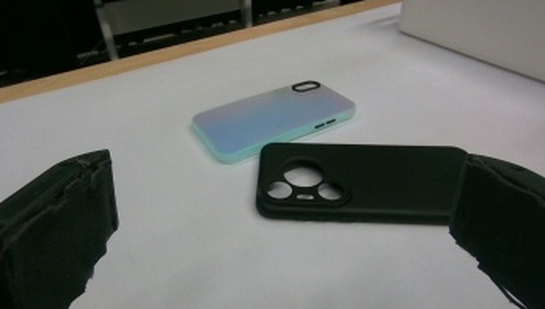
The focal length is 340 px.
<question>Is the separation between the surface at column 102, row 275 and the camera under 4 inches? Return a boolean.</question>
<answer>False</answer>
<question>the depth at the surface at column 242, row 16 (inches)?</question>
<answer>Maybe 74.9 inches.</answer>
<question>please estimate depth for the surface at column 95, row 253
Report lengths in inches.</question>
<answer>3.0 inches from the camera.</answer>
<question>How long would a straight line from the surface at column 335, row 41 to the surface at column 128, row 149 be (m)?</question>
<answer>Roughly 0.330 meters in a straight line.</answer>
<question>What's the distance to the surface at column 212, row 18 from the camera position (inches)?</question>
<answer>Roughly 83.8 inches.</answer>
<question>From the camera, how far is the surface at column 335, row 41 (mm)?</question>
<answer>I'd estimate 488 millimeters.</answer>
